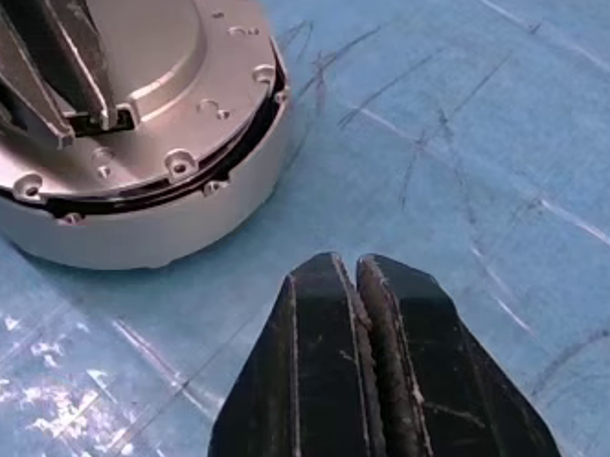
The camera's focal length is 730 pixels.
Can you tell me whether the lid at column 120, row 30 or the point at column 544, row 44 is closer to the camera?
lid at column 120, row 30

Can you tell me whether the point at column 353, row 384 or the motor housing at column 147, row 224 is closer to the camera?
point at column 353, row 384

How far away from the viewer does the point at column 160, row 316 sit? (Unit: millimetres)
197

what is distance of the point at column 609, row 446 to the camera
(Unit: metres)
0.182

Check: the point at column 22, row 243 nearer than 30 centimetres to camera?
Yes

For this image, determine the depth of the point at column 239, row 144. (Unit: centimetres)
18.5

